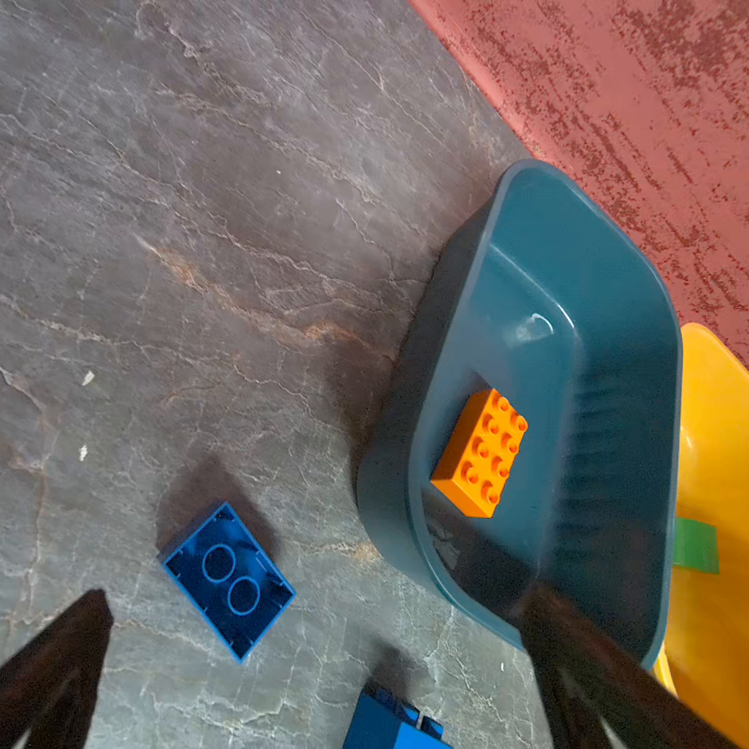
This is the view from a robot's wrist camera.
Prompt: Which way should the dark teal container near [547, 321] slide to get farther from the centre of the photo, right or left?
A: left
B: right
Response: B

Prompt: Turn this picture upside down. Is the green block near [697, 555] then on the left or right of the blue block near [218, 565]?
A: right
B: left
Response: B

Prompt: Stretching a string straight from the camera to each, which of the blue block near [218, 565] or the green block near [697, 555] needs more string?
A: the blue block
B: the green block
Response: B

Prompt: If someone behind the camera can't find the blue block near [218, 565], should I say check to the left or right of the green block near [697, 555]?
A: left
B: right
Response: A

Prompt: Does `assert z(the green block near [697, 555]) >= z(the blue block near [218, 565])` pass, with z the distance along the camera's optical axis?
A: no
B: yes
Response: B

